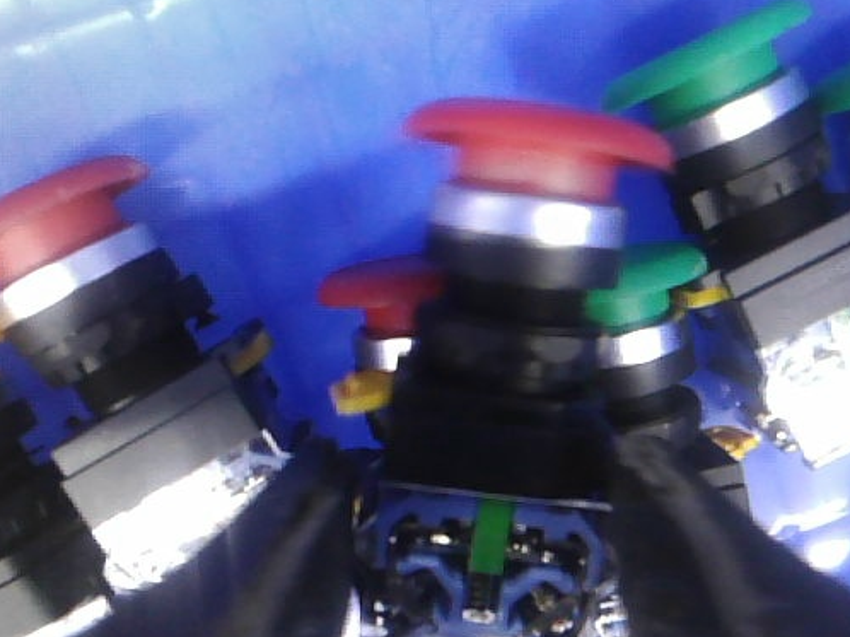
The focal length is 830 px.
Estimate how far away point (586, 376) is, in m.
0.12
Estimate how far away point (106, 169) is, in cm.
13.5
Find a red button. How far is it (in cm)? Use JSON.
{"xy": [29, 227], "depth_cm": 13.3}
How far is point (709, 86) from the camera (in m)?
0.14
